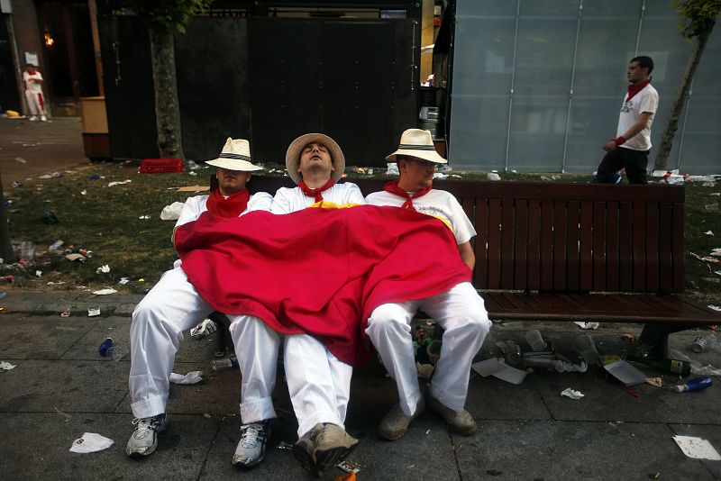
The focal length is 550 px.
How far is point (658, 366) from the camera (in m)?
3.31
